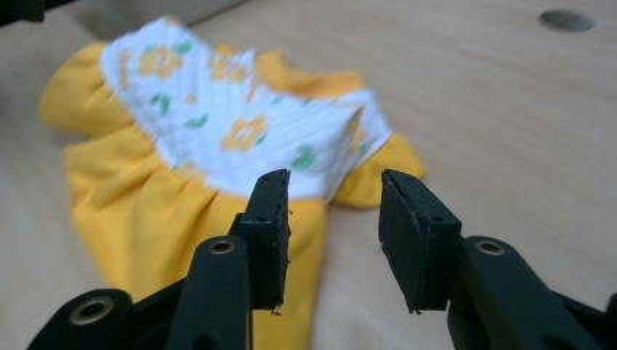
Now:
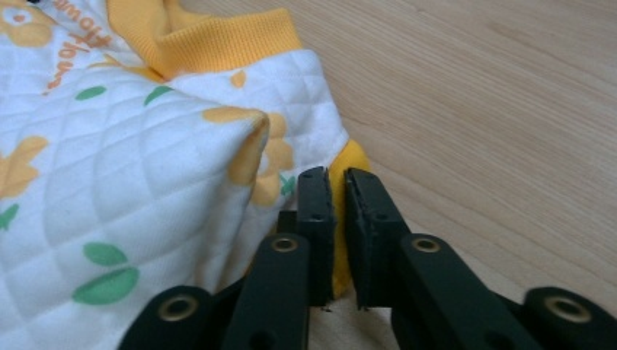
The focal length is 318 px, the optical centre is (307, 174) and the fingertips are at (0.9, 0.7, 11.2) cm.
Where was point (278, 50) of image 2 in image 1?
[352, 88]
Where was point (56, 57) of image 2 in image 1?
[246, 89]
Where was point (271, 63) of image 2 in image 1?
[350, 95]
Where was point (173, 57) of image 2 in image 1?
[300, 89]
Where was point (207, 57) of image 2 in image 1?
[318, 90]
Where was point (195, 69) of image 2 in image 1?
[309, 97]
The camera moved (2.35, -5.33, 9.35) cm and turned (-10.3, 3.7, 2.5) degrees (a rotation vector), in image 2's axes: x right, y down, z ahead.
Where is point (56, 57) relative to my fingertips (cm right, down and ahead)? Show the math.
Match in image 1: (246, 89)
Lens distortion: small
Without the rotation = (246, 89) rotated by (10.3, -3.7, -2.5) degrees = (214, 26)
Shift in x = 214 - 56 = 158 px
Pixels from centre = 214 - 307 = -93 px
Depth = (focal length * move right - pixels from centre * move ahead) / shift = (318 * 2.35 - (-93) * 9.35) / 158 = (747.3 - (-869.55)) / 158 = 1616.85 / 158 = 10.2 cm
Right of the camera: about -8.2 cm
Down from the camera: about -3.8 cm
From the fingertips = (right, down, depth) - fingertips = (-8.2, -3.8, 10.2) - (0.9, 0.7, 11.2) = (-9.1, -4.5, -1.0) cm
Between the fingers? no
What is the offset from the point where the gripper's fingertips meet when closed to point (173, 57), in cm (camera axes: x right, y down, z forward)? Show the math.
Match in image 1: (300, 89)
Lens distortion: small
Without the rotation = (300, 89) rotated by (10.3, -3.7, -2.5) degrees = (273, 24)
Shift in x = 273 - 173 = 100 px
Pixels from centre = 273 - 307 = -34 px
Depth = (focal length * move right - pixels from centre * move ahead) / shift = (318 * 2.35 - (-34) * 9.35) / 100 = (747.3 - (-317.9)) / 100 = 1065.2 / 100 = 10.7 cm
Right of the camera = (x - centre x) * depth / focal length = (173 - 307) * 10.7 / 318 = -4.5 cm
Down from the camera = (y - centre y) * depth / focal length = (57 - 174) * 10.7 / 318 = -3.9 cm
From the fingertips = (right, down, depth) - fingertips = (-4.5, -3.9, 10.7) - (0.9, 0.7, 11.2) = (-5.4, -4.6, -0.5) cm
Between the fingers? no
